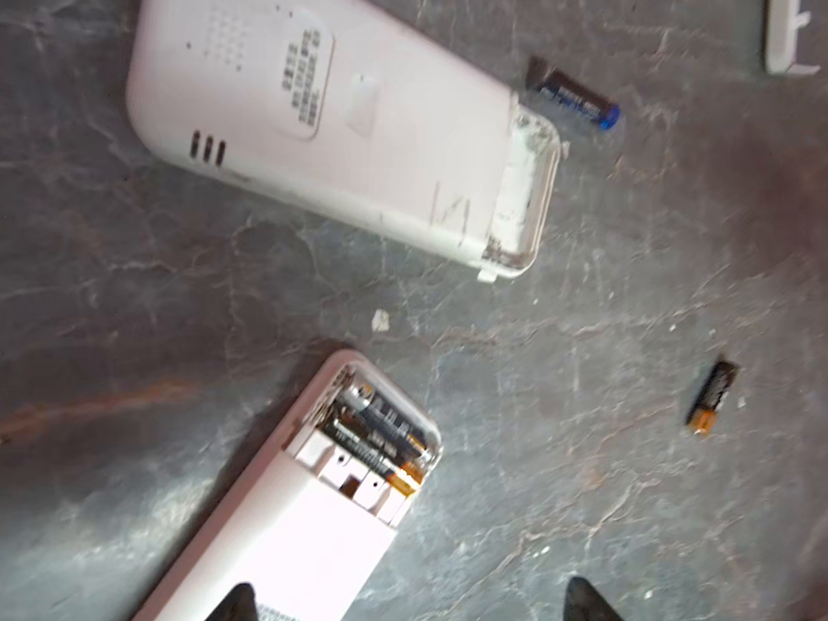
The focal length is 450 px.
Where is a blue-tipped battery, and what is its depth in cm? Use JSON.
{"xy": [575, 100], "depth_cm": 17.1}
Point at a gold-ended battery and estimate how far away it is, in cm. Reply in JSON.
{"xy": [710, 397], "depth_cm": 25.2}
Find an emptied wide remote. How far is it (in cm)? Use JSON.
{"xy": [331, 115], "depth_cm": 12.1}
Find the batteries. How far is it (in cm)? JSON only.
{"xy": [372, 455], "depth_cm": 14.8}
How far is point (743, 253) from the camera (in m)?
0.257
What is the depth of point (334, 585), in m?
0.146
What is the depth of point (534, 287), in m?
0.186
